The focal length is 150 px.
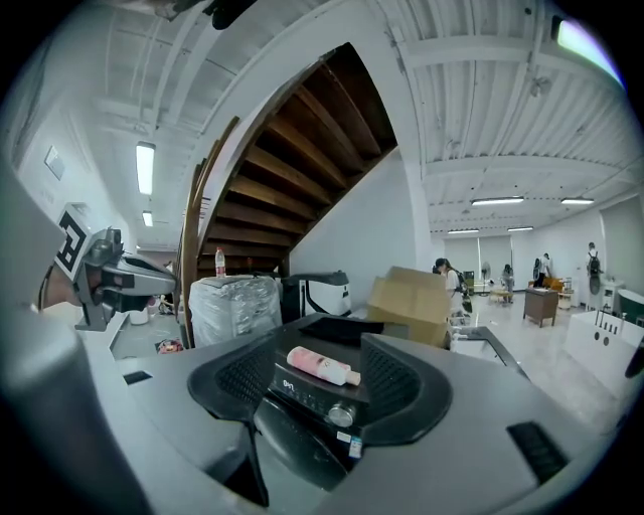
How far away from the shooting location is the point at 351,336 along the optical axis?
0.599 meters

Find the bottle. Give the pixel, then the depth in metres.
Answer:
[319,364], 0.357 metres

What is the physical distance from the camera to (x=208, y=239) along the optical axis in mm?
1373

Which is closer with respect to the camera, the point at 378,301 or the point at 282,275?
the point at 378,301

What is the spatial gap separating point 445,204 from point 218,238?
4.500 meters

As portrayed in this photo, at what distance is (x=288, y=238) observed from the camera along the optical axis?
208.0 cm

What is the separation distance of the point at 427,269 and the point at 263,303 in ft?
6.364

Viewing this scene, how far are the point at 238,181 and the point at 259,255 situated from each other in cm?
109.1

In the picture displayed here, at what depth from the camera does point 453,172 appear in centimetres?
154.7

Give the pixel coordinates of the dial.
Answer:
[342,414]

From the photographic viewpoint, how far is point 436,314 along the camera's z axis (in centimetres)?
78.8

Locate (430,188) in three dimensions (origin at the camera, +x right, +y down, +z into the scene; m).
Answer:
(2.102, -1.330, 2.426)

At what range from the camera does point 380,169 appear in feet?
5.109

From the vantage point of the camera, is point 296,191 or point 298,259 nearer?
point 296,191

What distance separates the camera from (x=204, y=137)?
0.950 metres

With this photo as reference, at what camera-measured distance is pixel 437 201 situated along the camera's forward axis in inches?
114.82

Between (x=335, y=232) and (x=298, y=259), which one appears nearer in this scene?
(x=335, y=232)

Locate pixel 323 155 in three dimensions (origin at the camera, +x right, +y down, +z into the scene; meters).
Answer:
(0.019, -0.960, 1.274)

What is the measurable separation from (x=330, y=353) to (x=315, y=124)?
1.420 m
